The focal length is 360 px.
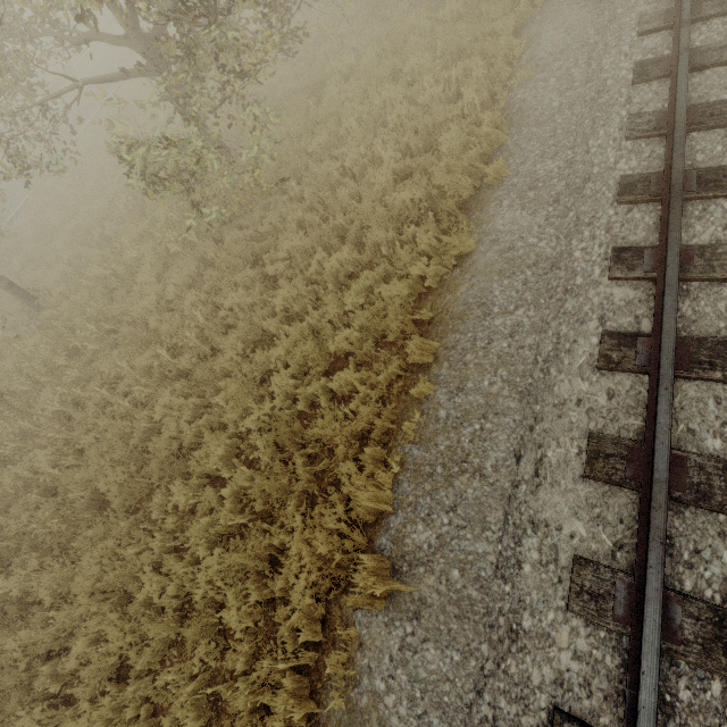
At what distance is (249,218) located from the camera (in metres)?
7.78

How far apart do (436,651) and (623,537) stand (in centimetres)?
184

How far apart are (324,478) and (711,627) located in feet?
12.4

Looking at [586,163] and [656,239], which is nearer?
[656,239]

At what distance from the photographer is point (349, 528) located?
4.13 metres

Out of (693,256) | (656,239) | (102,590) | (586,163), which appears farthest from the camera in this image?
(102,590)

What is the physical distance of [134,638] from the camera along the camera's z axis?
172 inches

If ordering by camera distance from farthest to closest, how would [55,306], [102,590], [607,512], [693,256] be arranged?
1. [55,306]
2. [102,590]
3. [693,256]
4. [607,512]

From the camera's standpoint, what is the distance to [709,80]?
437cm

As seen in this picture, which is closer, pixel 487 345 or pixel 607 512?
pixel 607 512

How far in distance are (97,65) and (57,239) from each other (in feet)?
61.8

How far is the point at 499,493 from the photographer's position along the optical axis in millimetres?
3500

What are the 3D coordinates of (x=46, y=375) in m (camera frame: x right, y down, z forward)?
(-7.03, 0.26, 8.05)

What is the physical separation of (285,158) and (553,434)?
25.3 ft

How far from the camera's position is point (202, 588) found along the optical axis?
432 cm

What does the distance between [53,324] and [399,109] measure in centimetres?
923

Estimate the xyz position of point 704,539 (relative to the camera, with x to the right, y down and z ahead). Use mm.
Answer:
(2529, 1300, 2693)

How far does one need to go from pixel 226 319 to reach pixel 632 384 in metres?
6.53

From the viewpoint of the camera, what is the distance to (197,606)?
174 inches

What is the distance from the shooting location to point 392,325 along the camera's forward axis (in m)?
4.64

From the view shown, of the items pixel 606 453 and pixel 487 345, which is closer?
pixel 606 453

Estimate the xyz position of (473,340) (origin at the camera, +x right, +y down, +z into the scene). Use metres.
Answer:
(1.30, -0.28, 4.32)

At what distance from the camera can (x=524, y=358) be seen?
3965 mm
